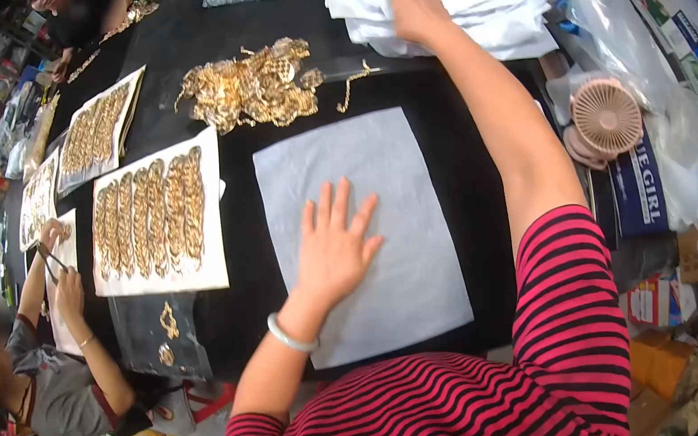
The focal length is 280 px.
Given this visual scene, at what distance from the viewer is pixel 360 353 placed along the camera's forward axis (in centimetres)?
36.0

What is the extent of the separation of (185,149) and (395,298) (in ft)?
1.477

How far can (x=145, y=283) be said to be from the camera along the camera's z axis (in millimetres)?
412

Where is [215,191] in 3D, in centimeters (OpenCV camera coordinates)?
(-21.5, -4.6, 40.9)

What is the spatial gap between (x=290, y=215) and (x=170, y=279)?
0.257m

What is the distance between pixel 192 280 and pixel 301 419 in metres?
0.284

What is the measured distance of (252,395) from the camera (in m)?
0.287

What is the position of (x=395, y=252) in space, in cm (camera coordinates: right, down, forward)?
(6.6, 4.8, 38.5)

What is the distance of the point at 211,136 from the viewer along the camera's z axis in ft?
1.406

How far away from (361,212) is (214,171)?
25.2 centimetres

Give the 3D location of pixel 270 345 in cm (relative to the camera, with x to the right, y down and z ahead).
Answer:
(-10.1, 16.2, 31.8)

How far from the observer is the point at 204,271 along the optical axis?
1.314 feet

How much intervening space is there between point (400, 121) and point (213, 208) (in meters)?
0.325

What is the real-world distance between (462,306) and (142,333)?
58.7 cm

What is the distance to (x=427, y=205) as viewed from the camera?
39.3cm

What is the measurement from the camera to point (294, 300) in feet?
1.126

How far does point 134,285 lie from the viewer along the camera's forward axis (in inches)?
16.32

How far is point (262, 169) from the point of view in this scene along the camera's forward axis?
0.421 metres
